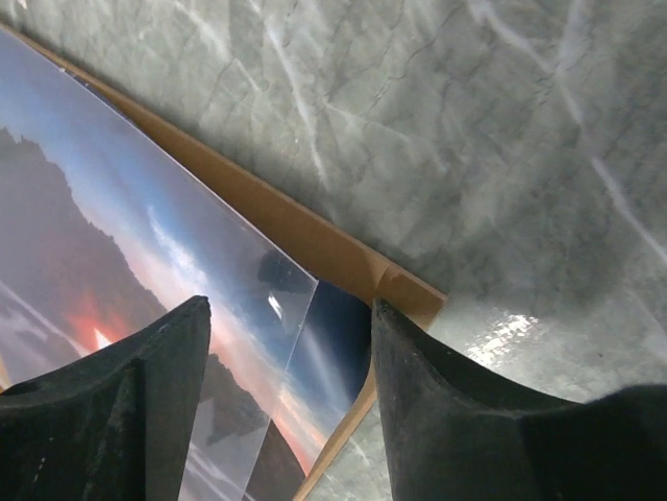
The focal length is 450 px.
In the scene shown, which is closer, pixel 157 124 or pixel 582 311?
pixel 582 311

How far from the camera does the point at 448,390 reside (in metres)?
0.074

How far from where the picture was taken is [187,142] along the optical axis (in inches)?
6.54

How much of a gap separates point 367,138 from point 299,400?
121 millimetres

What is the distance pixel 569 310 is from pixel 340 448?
127 mm

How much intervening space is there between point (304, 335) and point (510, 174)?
96 mm

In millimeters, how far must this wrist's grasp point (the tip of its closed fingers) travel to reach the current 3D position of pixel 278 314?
32

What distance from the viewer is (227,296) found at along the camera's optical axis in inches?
7.49

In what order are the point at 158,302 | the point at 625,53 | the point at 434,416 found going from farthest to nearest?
1. the point at 158,302
2. the point at 625,53
3. the point at 434,416

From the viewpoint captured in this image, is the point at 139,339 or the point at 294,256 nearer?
the point at 139,339

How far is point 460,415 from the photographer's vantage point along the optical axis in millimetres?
62

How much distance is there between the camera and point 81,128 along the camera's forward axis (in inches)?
7.53

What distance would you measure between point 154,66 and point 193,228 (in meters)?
0.062

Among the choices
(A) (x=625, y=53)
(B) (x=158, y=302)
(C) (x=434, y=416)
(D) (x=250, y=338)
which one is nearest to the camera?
(C) (x=434, y=416)

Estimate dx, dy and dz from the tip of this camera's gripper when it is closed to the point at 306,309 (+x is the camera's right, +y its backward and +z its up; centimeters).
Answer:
(0.5, -2.0, -0.4)

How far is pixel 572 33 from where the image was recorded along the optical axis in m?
0.099

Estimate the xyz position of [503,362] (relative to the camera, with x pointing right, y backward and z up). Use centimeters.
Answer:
(5.4, -14.7, -3.6)

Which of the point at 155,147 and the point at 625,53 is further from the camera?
the point at 155,147

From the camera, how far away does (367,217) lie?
0.478 ft

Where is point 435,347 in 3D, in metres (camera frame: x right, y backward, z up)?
(0.022, -0.100, -0.021)

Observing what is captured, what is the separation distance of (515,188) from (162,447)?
0.348 feet

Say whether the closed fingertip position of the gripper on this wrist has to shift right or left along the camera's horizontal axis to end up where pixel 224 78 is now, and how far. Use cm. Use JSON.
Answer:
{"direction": "left", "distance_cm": 2.1}

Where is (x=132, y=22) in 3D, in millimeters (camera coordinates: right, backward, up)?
(-71, -155, 81)

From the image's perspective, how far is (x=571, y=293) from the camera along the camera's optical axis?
4.96 inches

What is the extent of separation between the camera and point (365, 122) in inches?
5.17

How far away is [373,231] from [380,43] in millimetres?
55

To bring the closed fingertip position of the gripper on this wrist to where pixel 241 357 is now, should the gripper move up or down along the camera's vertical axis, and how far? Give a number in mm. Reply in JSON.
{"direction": "down", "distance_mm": 31}
